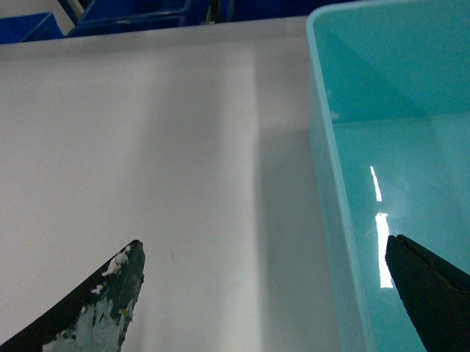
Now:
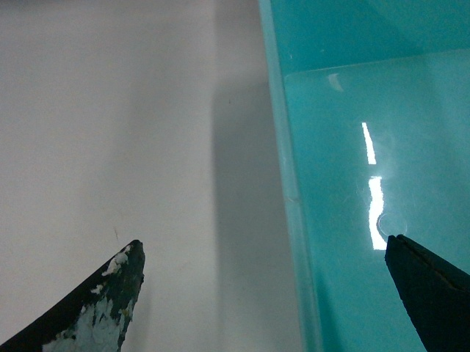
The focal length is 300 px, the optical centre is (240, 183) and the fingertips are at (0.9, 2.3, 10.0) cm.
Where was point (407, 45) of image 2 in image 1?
[413, 107]
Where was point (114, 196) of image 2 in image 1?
[170, 223]
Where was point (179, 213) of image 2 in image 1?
[227, 240]
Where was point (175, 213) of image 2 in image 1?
[224, 239]
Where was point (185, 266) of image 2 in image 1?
[233, 286]
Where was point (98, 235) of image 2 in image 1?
[157, 256]
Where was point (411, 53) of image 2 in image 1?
[418, 115]
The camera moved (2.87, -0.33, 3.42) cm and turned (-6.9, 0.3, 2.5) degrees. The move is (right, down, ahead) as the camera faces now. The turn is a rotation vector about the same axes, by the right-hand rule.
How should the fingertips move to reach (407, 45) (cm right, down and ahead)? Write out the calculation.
In image 1: (413, 107)
Lens distortion: small, but the shift is too small to rely on once the turn is undone
Depth by eye ~ 19.2 cm
Right of the camera ~ 10.8 cm
Down from the camera ~ -9.0 cm
Offset = (right, down, depth) - fingertips = (10.8, -9.0, 19.2) - (0.9, 2.3, 10.0) = (9.9, -11.3, 9.2) cm
If I closed now, would that point be between the fingertips? no
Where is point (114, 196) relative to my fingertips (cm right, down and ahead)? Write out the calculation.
In image 1: (170, 223)
Lens distortion: small
With the camera's turn undone = (170, 223) rotated by (6.9, -0.3, -2.5) degrees = (170, 190)
Shift in x = 170 - 114 = 56 px
Pixels from centre = 170 - 240 = -70 px
Depth = (focal length * move right - pixels from centre * move ahead) / shift = (300 * 2.87 - (-70) * 3.42) / 56 = (861 - (-239.4)) / 56 = 1100.4 / 56 = 19.7 cm
Right of the camera = (x - centre x) * depth / focal length = (114 - 240) * 19.7 / 300 = -8.3 cm
Down from the camera = (y - centre y) * depth / focal length = (196 - 183) * 19.7 / 300 = 0.9 cm
Offset = (right, down, depth) - fingertips = (-8.3, 0.9, 19.7) - (0.9, 2.3, 10.0) = (-9.2, -1.4, 9.7) cm
If I closed now, would that point be between the fingertips? no
